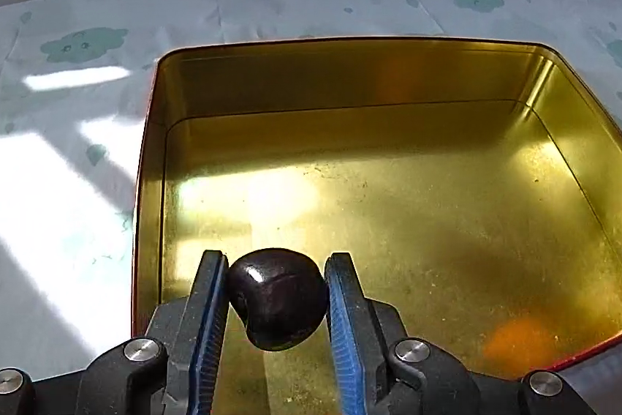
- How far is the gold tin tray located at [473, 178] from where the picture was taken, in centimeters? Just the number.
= 23.0
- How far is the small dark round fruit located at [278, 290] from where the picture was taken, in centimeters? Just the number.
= 10.6
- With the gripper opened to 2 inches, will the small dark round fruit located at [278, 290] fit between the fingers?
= yep
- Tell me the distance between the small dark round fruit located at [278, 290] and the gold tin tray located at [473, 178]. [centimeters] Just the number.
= 16.5
